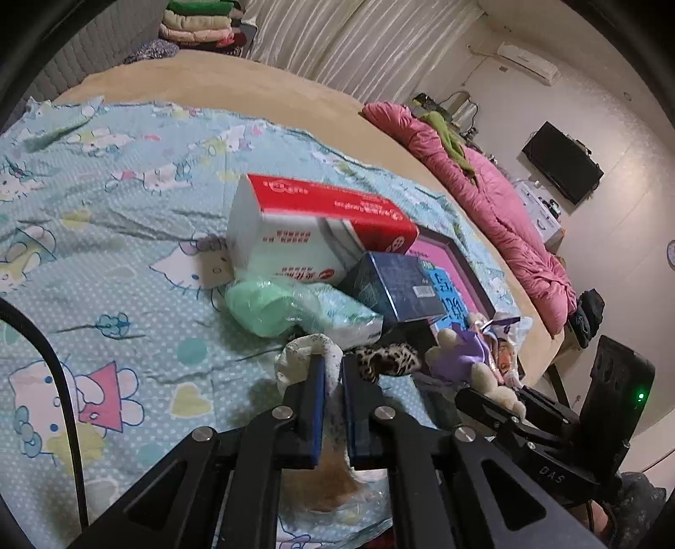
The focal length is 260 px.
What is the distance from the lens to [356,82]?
216.6 centimetres

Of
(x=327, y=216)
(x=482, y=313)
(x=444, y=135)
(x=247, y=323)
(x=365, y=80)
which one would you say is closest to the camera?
(x=247, y=323)

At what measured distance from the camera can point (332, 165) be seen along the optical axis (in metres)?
0.477

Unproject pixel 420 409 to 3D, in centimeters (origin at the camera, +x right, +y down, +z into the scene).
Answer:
(8.9, 11.7, 23.9)

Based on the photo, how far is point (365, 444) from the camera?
0.221ft

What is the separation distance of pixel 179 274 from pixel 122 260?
5.8cm

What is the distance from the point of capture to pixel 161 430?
0.392 feet

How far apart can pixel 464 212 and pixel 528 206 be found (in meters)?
1.489

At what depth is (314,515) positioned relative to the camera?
13.3cm

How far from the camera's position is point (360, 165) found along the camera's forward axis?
54.9cm

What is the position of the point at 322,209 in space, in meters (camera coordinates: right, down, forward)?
(-0.010, -0.070, 0.203)

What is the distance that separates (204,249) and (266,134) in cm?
33.7

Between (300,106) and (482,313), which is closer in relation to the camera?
(482,313)

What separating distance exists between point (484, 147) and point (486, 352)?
305.7 centimetres

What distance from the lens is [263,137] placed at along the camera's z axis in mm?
412

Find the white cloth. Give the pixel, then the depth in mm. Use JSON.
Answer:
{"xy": [302, 353], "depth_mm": 129}

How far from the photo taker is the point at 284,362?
0.441ft

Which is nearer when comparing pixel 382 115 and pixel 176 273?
pixel 176 273
